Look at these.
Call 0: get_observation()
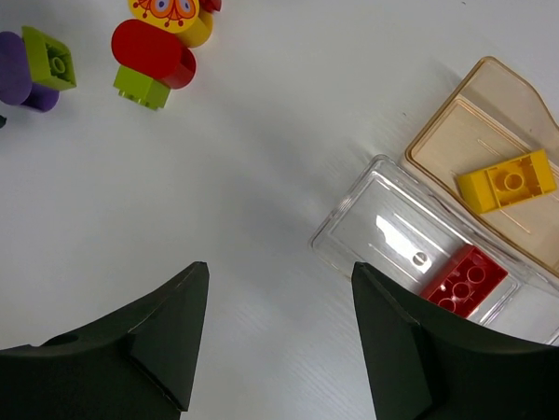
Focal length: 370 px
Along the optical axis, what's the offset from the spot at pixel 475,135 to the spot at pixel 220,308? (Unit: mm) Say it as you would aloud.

forty-three millimetres

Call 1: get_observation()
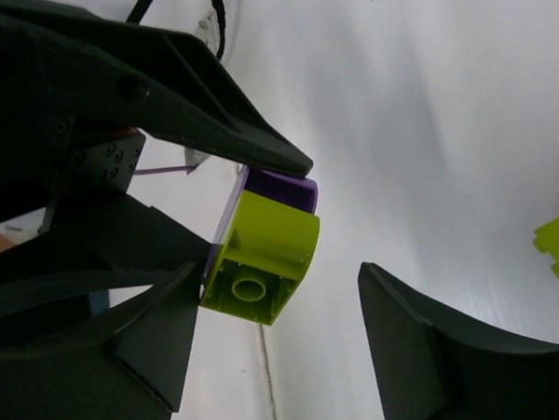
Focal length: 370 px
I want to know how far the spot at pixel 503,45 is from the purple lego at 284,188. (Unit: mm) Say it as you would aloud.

one hundred eighty-nine millimetres

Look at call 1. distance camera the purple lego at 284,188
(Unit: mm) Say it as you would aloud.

one hundred fifty-nine millimetres

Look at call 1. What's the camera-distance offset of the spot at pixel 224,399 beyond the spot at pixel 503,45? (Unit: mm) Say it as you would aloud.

two hundred forty-four millimetres

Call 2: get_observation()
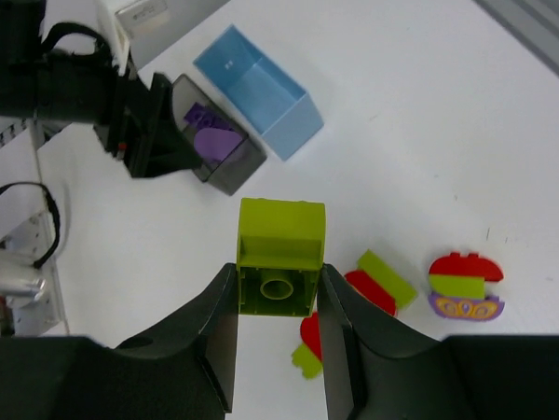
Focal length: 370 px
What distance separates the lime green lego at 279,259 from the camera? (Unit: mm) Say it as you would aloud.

one hundred thirty-five millimetres

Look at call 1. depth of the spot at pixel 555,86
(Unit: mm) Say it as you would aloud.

two hundred thirteen millimetres

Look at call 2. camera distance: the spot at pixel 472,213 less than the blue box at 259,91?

yes

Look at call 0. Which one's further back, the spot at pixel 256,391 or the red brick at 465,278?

the spot at pixel 256,391

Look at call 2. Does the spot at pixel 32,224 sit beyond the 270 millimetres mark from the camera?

yes

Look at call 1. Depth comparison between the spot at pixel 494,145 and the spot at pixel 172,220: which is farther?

the spot at pixel 494,145

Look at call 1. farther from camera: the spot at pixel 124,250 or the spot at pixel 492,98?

the spot at pixel 492,98

